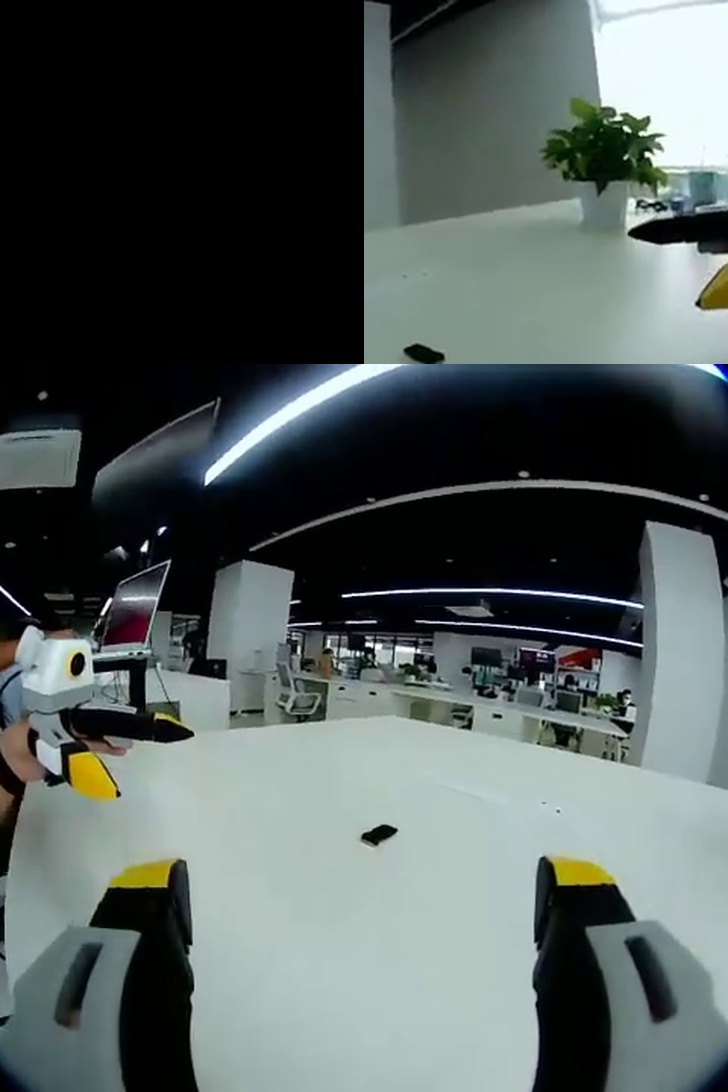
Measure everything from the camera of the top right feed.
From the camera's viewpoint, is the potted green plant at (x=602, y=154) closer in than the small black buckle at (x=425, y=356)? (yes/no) no
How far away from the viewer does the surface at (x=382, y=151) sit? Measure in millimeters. 2793 millimeters
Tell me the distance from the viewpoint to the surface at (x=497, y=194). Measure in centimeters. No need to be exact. 307 centimeters
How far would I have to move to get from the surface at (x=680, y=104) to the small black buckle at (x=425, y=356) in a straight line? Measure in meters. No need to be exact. 2.33 meters
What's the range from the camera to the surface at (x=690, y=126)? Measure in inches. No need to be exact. 88 inches
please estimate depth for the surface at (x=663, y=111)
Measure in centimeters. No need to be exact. 235 centimeters
